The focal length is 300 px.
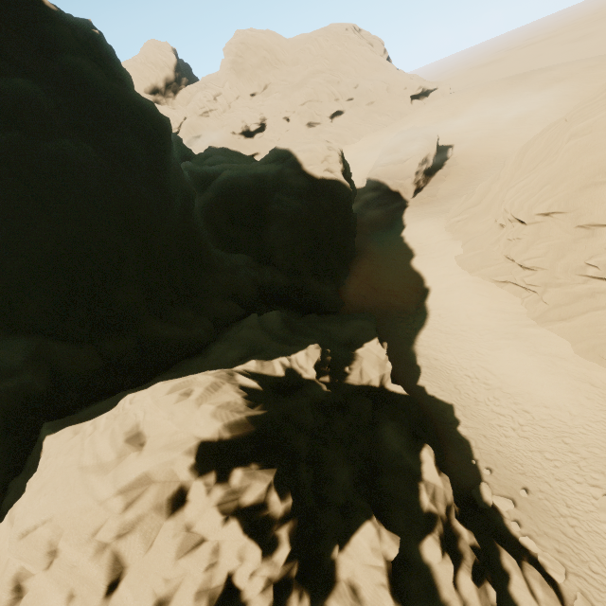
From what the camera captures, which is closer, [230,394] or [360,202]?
[230,394]

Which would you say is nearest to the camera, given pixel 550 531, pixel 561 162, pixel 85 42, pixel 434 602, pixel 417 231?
pixel 434 602

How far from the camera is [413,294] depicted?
25.6m

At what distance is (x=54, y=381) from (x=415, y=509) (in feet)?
48.7

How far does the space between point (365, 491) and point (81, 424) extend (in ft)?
30.9

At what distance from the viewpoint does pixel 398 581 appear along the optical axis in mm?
8539

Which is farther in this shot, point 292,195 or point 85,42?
point 292,195

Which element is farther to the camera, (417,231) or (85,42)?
(417,231)

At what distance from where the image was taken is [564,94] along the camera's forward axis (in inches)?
1522

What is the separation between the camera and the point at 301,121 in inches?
2314

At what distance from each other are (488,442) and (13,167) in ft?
84.2

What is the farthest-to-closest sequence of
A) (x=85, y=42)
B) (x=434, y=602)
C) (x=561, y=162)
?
(x=85, y=42)
(x=561, y=162)
(x=434, y=602)

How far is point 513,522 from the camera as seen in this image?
11.9 metres

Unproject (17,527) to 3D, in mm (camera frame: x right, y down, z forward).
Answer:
(-5495, 4328, 5832)

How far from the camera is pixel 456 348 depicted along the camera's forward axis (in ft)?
66.5

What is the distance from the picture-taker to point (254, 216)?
2861 cm

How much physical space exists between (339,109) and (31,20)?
50465mm

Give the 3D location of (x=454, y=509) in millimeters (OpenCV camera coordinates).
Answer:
(5650, 7692, 11266)

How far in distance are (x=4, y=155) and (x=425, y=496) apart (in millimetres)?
22314

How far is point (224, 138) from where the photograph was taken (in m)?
62.8

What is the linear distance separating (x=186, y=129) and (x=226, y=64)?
1784 centimetres

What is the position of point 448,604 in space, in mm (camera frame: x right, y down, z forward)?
(3995, 8289, 8328)

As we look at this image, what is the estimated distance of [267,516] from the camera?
7.40 metres
